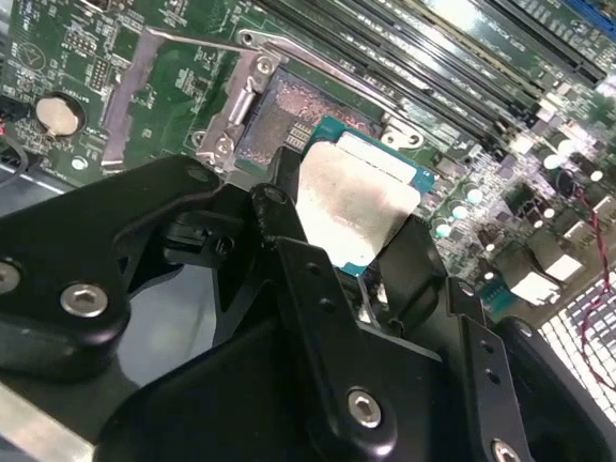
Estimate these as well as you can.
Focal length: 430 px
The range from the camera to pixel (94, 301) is 6.5 centimetres.
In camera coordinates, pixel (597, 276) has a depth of 21.7 centimetres.
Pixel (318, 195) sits 14.8 centimetres from the camera.
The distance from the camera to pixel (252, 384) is 6.9 centimetres.
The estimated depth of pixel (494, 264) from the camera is 25.6 centimetres.
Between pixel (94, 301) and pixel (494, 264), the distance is 24.1 centimetres.
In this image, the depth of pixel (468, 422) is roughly 7.3 centimetres.
